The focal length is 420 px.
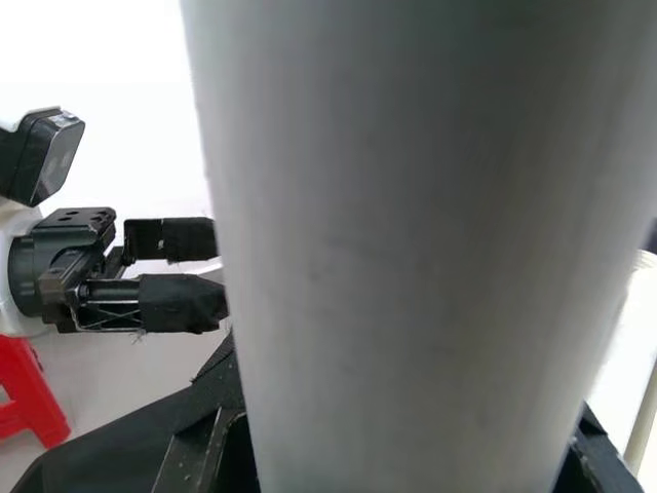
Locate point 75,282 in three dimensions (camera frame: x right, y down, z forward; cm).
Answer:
(-10.1, 1.6, 16.6)

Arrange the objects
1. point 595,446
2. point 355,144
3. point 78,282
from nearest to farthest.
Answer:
point 355,144
point 595,446
point 78,282

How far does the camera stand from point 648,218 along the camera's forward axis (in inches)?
1.90

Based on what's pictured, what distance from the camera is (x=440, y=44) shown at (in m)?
0.040

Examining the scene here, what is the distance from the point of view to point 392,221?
0.045 meters

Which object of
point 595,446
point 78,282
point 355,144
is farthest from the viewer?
point 78,282

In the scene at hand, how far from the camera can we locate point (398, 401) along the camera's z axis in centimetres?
5.3

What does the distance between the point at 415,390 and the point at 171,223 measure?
20.1cm

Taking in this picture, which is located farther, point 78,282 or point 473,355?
point 78,282

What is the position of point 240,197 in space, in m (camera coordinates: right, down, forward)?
(-0.011, -0.006, 0.052)

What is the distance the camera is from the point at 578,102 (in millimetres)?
42

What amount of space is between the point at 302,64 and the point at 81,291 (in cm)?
16.0

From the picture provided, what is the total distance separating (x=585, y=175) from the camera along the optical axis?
4.3 cm

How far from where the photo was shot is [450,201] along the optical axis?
0.044 meters

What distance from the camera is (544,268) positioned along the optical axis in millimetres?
46

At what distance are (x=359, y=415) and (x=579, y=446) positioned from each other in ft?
0.121

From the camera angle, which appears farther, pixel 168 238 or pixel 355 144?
pixel 168 238

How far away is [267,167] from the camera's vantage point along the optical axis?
4.8 cm

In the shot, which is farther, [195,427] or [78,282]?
[78,282]

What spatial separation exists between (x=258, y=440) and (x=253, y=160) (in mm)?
43

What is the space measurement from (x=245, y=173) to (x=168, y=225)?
0.626 feet

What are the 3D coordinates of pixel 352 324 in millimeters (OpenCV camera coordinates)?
(3, 10, 50)

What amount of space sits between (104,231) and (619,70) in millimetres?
200
